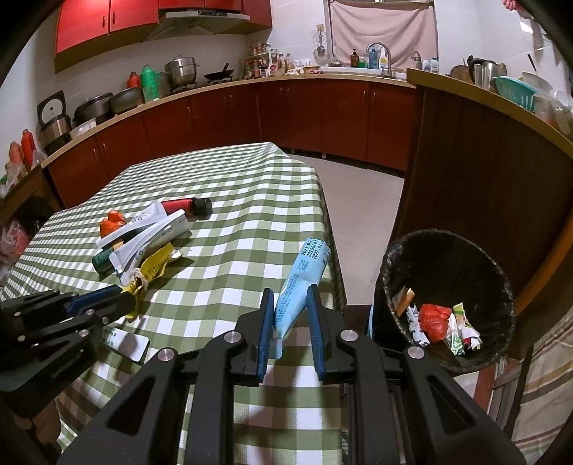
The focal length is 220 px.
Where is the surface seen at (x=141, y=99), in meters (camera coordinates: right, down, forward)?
(-1.016, -0.970, 1.001)

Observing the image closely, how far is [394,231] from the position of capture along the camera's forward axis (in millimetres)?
653

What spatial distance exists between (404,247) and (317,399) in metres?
0.233

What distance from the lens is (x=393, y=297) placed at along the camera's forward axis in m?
0.305

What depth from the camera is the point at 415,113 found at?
0.408 meters

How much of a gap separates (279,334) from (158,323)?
4.46 inches

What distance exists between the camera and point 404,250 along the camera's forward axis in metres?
0.270

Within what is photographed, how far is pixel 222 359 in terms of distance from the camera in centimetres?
6.5

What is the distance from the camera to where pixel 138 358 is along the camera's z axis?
0.401ft

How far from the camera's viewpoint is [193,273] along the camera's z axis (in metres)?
0.188

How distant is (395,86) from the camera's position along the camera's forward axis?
3.611 ft

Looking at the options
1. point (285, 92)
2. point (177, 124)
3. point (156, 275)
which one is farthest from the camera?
point (285, 92)

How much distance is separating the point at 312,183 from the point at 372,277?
2.400 feet

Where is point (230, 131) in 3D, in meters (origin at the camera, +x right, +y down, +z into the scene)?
(-0.505, -0.925, 1.638)

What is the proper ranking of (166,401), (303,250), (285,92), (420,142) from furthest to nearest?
(285,92) > (420,142) > (303,250) > (166,401)

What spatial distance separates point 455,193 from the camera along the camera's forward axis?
446mm

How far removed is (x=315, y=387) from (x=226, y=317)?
7.8 centimetres

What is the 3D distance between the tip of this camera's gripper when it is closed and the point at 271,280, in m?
0.048

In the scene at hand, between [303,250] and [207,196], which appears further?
[207,196]

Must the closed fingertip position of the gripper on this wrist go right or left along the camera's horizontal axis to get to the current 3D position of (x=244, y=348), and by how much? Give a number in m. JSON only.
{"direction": "left", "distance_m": 0.018}

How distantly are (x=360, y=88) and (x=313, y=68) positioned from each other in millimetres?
757

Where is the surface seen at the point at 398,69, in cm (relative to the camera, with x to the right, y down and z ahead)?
(98.2, -155.3, 134.2)

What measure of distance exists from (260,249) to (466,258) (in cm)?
32.2

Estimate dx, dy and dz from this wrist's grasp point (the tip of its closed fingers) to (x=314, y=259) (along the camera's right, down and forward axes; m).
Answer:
(0.015, -0.025, 0.015)

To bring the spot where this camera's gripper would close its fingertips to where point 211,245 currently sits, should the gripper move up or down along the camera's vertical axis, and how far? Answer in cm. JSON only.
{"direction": "up", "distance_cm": 3.2}

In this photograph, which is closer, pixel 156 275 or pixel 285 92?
pixel 156 275

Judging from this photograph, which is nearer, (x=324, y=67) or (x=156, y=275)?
(x=156, y=275)
